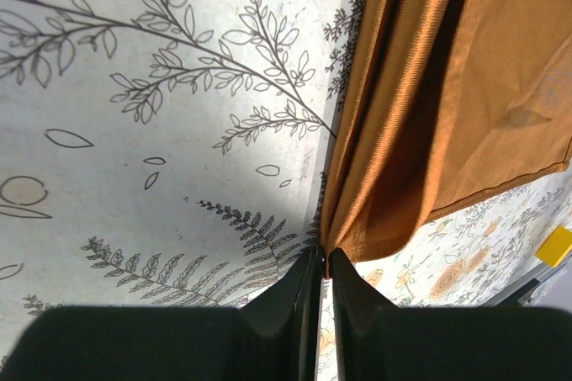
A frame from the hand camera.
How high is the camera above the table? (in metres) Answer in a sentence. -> It's 0.082 m up.
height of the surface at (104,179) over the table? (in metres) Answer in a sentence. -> Its height is 0.000 m.
